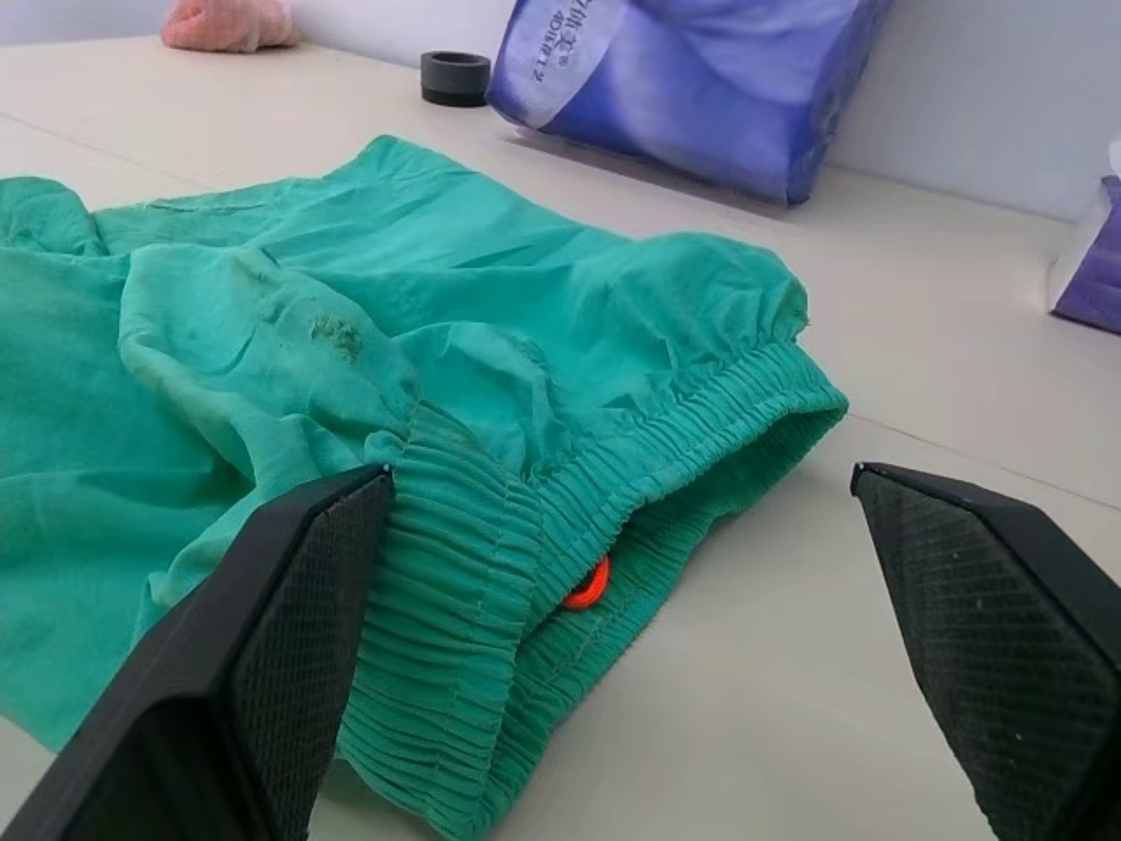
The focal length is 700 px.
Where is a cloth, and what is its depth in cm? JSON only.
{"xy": [184, 34], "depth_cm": 66.8}
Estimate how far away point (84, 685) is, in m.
0.110
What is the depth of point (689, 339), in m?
0.203
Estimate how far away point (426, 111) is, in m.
0.584
